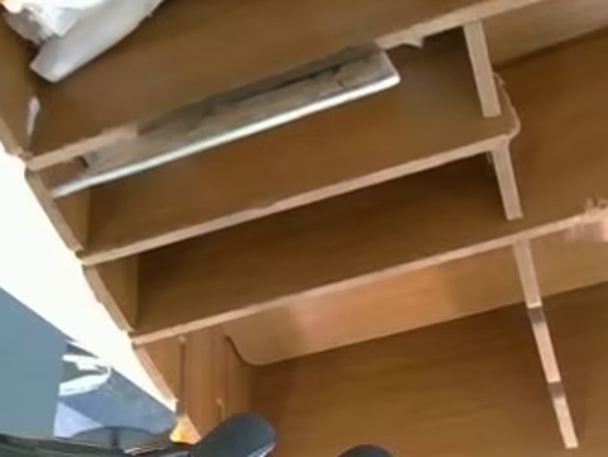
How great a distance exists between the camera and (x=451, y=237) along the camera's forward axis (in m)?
0.19

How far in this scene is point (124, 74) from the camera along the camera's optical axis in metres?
0.18

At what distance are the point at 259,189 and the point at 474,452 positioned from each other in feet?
0.36

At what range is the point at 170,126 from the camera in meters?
0.17

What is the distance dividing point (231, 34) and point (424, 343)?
0.413ft

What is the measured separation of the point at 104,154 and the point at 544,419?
14.6 cm

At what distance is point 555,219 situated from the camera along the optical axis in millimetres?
179

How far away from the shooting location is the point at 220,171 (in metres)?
0.19

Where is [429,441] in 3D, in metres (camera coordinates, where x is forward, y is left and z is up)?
(0.240, -0.039, -0.066)

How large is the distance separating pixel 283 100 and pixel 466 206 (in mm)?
53

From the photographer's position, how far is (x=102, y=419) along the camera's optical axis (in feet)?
6.87

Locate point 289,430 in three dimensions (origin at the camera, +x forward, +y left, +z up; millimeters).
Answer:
(259, 5, -67)

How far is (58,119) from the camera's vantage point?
0.18 meters

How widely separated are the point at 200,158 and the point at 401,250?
0.05 meters

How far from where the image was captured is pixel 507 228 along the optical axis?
0.18 meters

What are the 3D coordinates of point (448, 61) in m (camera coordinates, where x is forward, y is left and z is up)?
(0.180, -0.032, 0.036)

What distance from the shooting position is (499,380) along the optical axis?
242 mm
